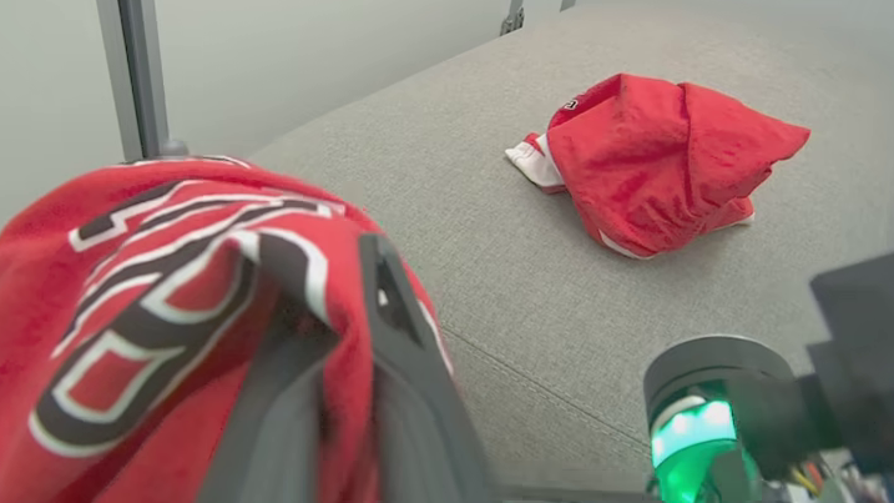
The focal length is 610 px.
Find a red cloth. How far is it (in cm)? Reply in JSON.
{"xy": [665, 147], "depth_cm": 42.2}
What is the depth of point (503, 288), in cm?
43.6
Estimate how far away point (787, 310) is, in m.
0.426
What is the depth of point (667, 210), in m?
0.417
